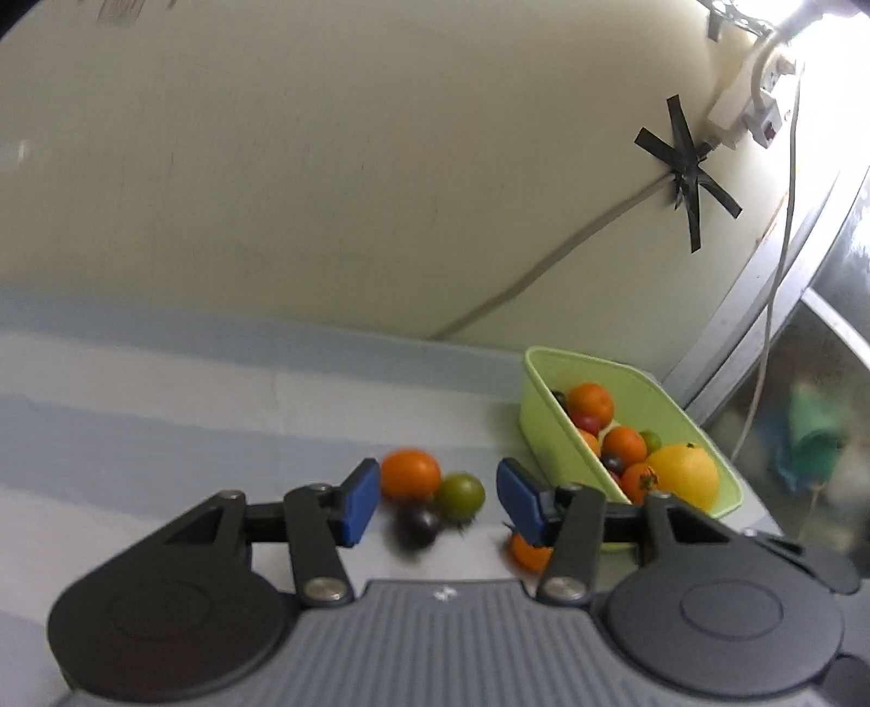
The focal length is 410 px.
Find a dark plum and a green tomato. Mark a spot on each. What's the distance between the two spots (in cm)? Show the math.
Dark plum: at (417, 526), depth: about 18.0 cm
Green tomato: at (461, 494), depth: about 20.0 cm
Difference in the image plane: about 2.4 cm
Depth difference = 20.0 - 18.0 = 2.0 cm
Distance = sqrt(difference in the image plane^2 + depth difference^2) = sqrt(2.4^2 + 2.0^2) = 3.1 cm
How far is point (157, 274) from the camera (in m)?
0.243
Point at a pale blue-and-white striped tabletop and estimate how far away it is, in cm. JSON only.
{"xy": [162, 413], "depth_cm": 18.4}
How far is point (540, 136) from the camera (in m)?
0.279
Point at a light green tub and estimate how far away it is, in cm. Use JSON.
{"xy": [550, 429], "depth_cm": 26.0}
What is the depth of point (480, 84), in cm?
23.8
